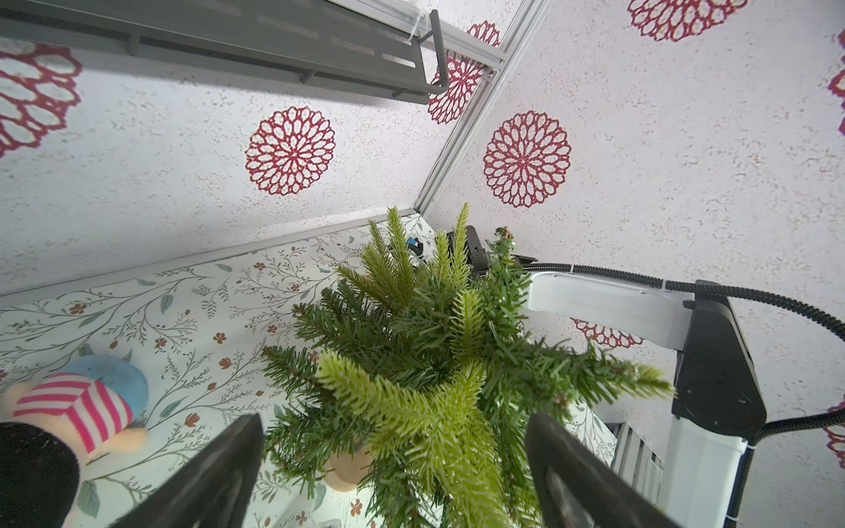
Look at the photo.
how far till the fingertips are even with the plush toy near [66, 420]
Measure in inches. Tell me briefly. Roughly 4.7 inches ahead of the tips.
Does the plush toy near [66, 420] lie on the left-hand or right-hand side of the gripper? Tell me briefly. The plush toy near [66, 420]? left.
